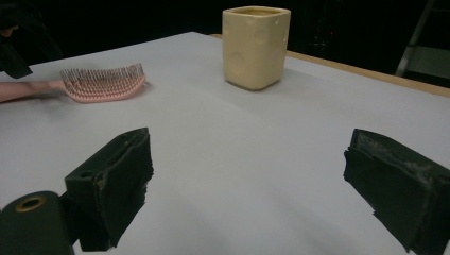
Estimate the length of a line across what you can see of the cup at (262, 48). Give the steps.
Physical span: about 9.4 cm
Endpoints: (223, 48), (286, 48)
Apparent span = 286 - 223 = 63 px
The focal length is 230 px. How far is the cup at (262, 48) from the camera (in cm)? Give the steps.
Distance = focal length * physical span / apparent span = 230 * 9.4 / 63 = 34.3 cm
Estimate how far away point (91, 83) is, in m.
0.358
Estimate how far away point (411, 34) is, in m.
1.340
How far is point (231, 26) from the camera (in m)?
0.326
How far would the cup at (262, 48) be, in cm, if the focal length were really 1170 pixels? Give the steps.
Distance = focal length * physical span / apparent span = 1170 * 9.4 / 63 = 174.6 cm
